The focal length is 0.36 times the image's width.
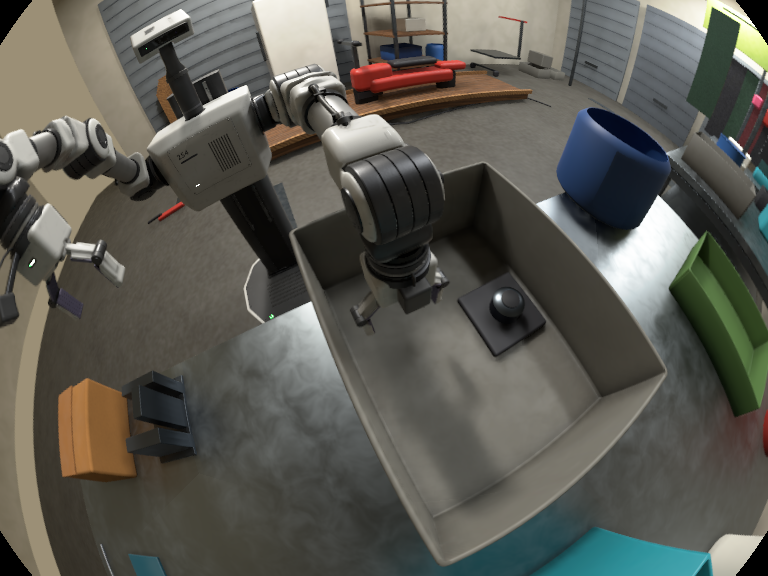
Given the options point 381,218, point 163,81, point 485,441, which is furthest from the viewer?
point 163,81

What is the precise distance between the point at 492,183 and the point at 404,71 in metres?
3.23

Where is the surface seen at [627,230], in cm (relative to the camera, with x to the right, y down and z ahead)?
(71.5, -16.9, 56.7)

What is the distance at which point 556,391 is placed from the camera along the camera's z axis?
39.0 centimetres

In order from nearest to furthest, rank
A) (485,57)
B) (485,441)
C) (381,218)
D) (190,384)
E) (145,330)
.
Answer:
(381,218), (485,441), (190,384), (145,330), (485,57)

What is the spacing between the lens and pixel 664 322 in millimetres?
415

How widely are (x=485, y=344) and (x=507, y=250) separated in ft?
0.66

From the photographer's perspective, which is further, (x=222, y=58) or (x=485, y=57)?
(x=485, y=57)

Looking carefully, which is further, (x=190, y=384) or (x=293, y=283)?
(x=293, y=283)

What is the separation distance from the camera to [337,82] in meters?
0.26

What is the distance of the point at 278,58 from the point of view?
2.37m

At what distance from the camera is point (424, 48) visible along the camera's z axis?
12.035ft

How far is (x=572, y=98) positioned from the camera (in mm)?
3233

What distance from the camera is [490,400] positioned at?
15.80 inches

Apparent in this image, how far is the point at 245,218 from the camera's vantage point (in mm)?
1007

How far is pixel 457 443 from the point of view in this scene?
1.220ft

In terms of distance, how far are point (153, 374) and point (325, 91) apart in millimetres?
554

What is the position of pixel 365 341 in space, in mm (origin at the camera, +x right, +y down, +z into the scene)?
(-33, 95, 479)

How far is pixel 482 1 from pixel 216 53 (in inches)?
192.70

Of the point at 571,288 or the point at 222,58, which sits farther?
the point at 222,58

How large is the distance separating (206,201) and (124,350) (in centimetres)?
190.0

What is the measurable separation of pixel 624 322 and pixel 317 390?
506 millimetres

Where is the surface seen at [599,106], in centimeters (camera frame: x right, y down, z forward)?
(400.9, -337.6, 315.7)
